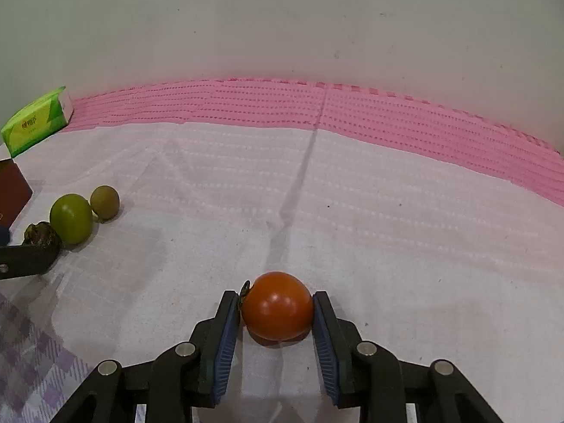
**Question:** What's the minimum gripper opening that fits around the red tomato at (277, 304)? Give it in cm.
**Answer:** 3.0 centimeters

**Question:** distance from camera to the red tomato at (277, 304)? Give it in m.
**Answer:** 0.104 meters

